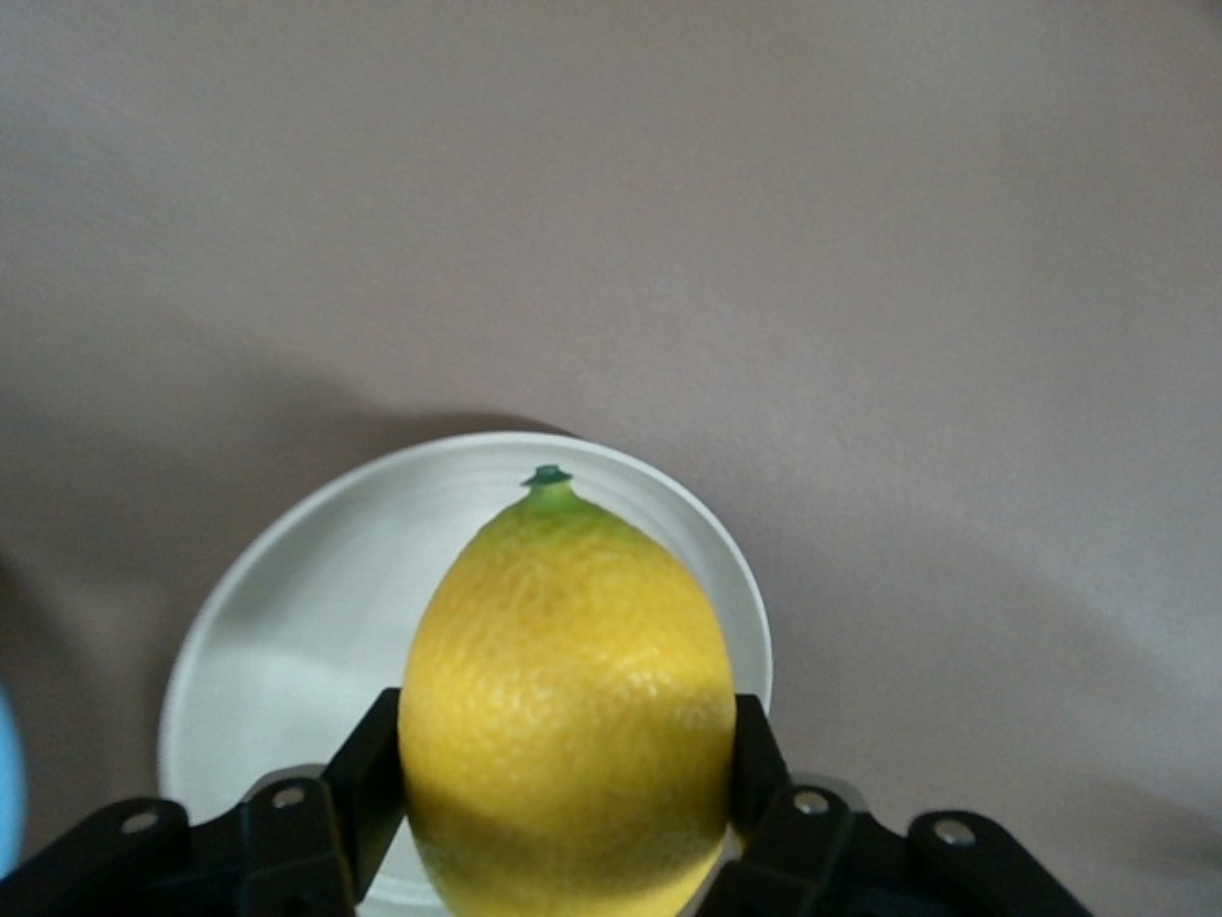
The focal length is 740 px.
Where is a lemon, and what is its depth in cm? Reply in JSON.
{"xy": [566, 702], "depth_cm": 11.1}
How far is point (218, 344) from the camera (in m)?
0.215
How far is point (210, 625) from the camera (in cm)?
20.2
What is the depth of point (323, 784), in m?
0.117
